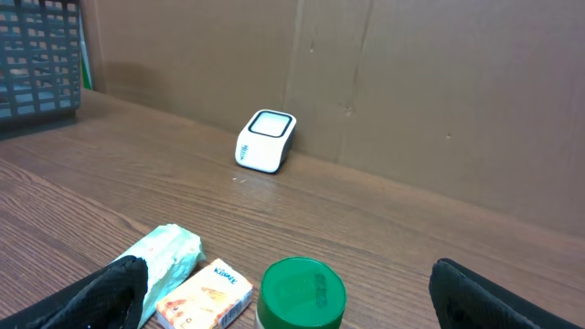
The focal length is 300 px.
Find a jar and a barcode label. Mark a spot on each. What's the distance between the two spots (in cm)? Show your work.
Jar: pixel (302, 298), depth: about 21.3 cm
Barcode label: pixel (244, 301), depth: about 28.5 cm
Offset across the image: about 6.3 cm
Depth offset = 28.5 - 21.3 = 7.2 cm
Distance = sqrt(offset across the image^2 + depth offset^2) = sqrt(6.3^2 + 7.2^2) = 9.6 cm
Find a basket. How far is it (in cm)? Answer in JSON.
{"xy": [39, 22], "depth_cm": 52.7}
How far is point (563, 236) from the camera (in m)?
0.498
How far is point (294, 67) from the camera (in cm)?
62.8
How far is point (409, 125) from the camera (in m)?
0.568
